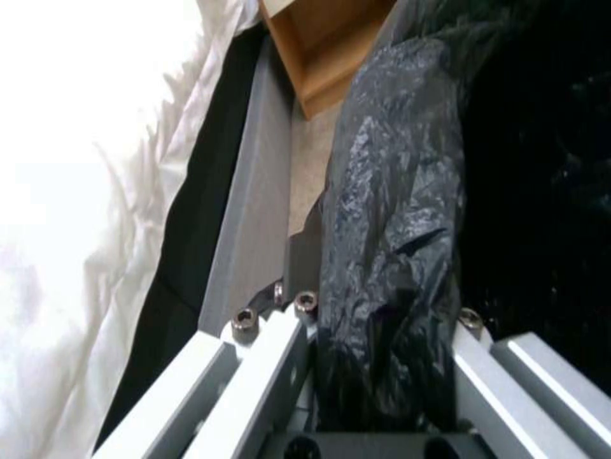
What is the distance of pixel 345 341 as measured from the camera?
0.077m

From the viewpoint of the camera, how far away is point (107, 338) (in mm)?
299

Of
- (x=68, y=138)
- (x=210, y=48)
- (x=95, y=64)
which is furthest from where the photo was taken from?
(x=210, y=48)

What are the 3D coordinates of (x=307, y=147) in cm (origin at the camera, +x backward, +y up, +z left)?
(-97.9, 19.0, -1.1)

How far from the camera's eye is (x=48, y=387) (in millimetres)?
242

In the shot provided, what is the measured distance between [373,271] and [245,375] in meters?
0.037

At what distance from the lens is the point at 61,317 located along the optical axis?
0.259m

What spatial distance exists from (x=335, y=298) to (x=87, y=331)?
28.7 cm

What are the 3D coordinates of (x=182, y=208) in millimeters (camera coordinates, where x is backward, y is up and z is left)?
(-521, 25, 204)

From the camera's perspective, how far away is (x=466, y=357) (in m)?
0.073

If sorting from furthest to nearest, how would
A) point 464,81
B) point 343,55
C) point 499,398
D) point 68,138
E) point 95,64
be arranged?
point 343,55
point 95,64
point 68,138
point 464,81
point 499,398

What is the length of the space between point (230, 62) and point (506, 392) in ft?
2.893

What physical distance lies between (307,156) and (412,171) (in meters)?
0.880

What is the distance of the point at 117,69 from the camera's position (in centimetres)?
39.2

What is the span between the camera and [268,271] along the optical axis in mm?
673

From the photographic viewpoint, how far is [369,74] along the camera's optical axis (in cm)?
11.1

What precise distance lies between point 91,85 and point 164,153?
10.5 cm

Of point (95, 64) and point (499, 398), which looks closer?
point (499, 398)

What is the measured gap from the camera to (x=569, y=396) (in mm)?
64

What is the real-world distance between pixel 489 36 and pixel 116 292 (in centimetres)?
34.4

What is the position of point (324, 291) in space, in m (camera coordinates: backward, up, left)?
(-0.086, -0.013, -0.006)

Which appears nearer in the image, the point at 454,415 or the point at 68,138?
the point at 454,415

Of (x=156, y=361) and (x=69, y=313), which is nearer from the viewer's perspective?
(x=69, y=313)
